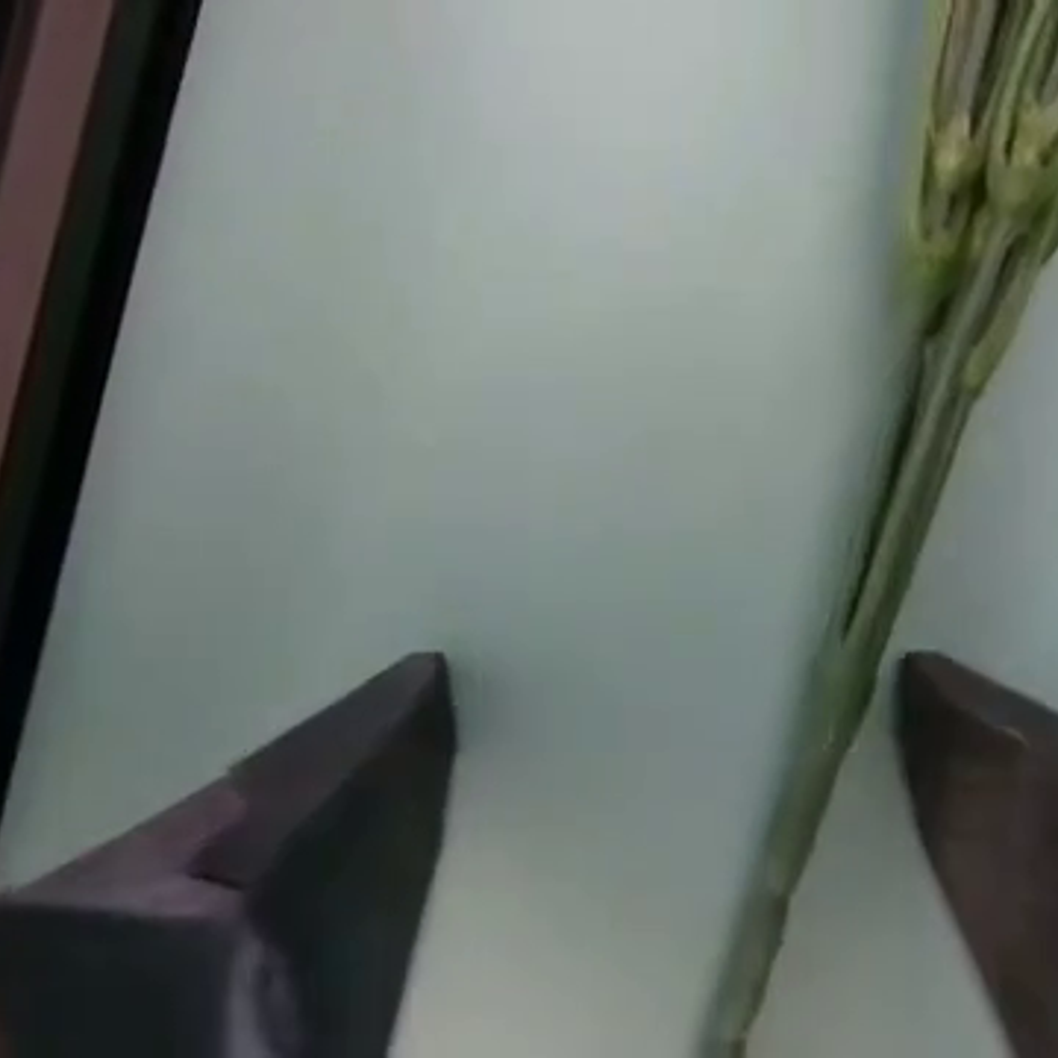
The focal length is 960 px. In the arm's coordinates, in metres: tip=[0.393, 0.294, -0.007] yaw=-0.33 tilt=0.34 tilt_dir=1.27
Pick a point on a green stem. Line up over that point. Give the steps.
Green stem: pixel (886, 559)
Where the gripper would land: (673, 704)
Gap right in the image ~ 0.022 m
Gap up in the image ~ 0.017 m
Image right, in the arm's axes = (cos(yaw), sin(yaw)) = (cos(-0.33), sin(-0.33)) = (0.946, -0.324)
Image up, in the arm's axes = (-sin(yaw), cos(yaw)) = (0.324, 0.946)
Move = gap right * image right + gap up * image up = 0.022 * (0.946, -0.324) + 0.017 * (0.324, 0.946) = (0.026, 0.009) m
Target = tip + move = (0.393, 0.294) + (0.026, 0.009) = (0.419, 0.303) m
Distance to move = sqrt(0.026**2 + 0.009**2) = 0.028 m
Already lined up (within 0.02 m)? 0.028 >= 0.02, so no
